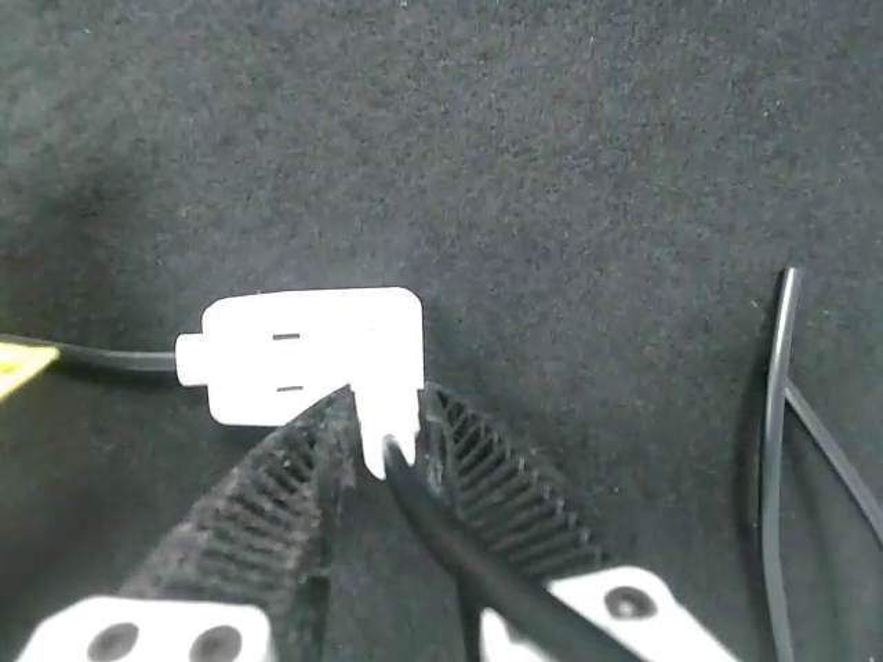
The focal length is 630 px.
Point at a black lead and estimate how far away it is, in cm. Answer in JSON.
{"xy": [112, 362], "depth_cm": 15.1}
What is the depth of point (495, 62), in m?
0.16
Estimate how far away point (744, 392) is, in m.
0.17
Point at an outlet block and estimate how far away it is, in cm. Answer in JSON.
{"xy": [311, 352], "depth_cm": 13.9}
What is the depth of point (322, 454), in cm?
11.0
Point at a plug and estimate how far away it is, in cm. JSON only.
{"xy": [384, 432], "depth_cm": 12.9}
